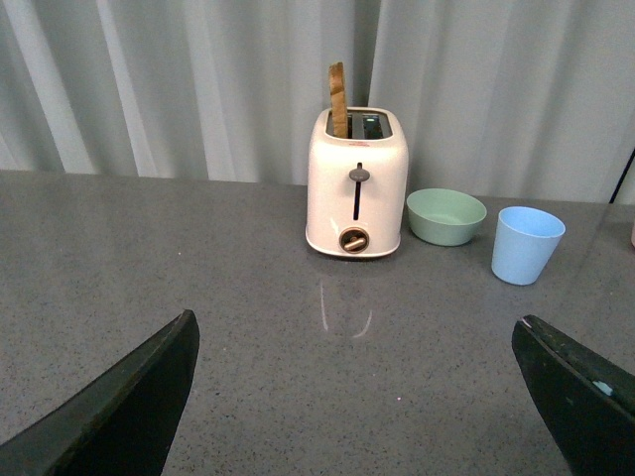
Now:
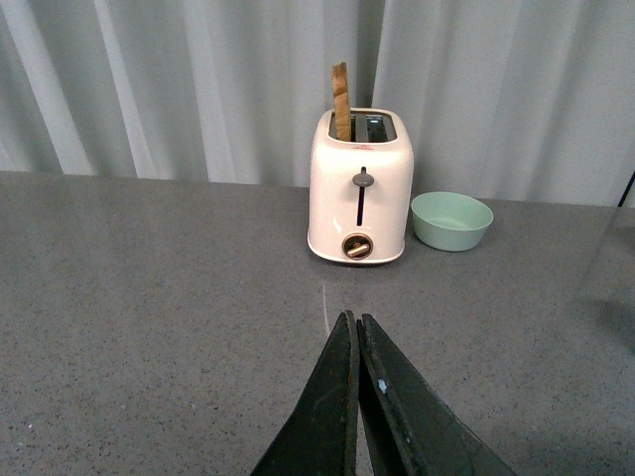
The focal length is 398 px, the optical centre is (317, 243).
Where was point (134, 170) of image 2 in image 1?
[135, 168]
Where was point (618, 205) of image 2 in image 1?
[610, 202]
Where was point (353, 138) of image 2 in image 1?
[350, 135]
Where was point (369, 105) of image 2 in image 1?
[366, 104]
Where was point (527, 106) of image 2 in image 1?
[519, 105]
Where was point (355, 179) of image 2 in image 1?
[352, 175]
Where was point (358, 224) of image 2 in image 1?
[355, 218]
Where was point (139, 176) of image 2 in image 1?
[140, 174]
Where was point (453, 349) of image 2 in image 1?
[447, 338]
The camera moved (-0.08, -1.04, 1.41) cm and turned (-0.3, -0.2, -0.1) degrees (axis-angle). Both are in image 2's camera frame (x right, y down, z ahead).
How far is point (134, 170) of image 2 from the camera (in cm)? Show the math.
Match in image 1: (135, 168)
Lens distortion: small
Corrected for the turn = (135, 168) rotated by (0.3, 0.2, 0.1) degrees = (137, 166)
Disparity in y = 166 − 170 = -4 px, too small to triangulate
Estimated depth ≈ 80.2 cm
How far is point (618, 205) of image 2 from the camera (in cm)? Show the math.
Match in image 1: (610, 202)
Lens distortion: small
Corrected for the turn = (610, 202) rotated by (0.3, 0.2, 0.1) degrees = (612, 200)
Disparity in x = 612 − 618 = -6 px, too small to triangulate
Estimated depth ≈ 73.1 cm
